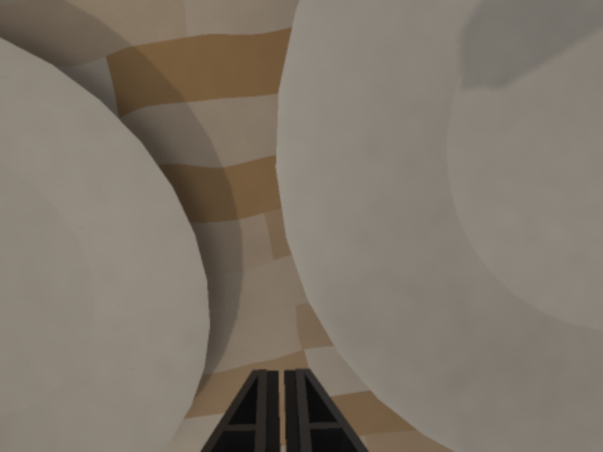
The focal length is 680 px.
left shift needed to align gripper with the point at (x=395, y=268)? Answer yes or no.
=> No
Please report the distance between the fingertips and the plate at (x=23, y=258). Measure in cm. Leave out the unit.
=> 12.0
Along the approach axis only, how far from the fingertips to the point at (x=395, y=268), in cm? Leave out the unit.
=> 7.8
Which side would I find the point at (x=74, y=397) on relative to my fingers, left or right?
=> left
